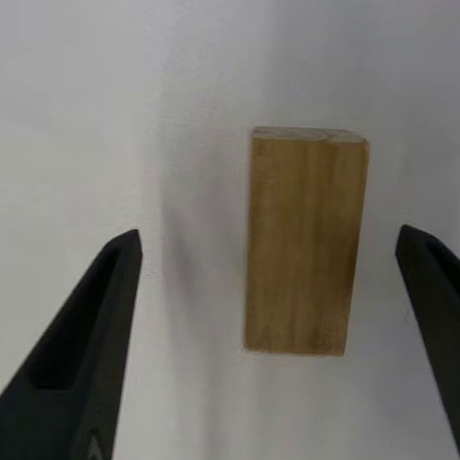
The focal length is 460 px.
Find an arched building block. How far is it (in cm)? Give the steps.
Position in the image: (305, 244)
Opposite edges: (248, 239), (357, 244)
Apparent size = √((357 − 248)² + (244 − 239)²) = 109 px
Physical size ≈ 2.8 cm
Depth = focal length × physical size ÷ apparent size = 460 × 2.8 ÷ 109 = 11.8 cm
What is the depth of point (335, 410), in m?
0.169
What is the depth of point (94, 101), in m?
0.134
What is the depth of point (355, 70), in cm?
12.6
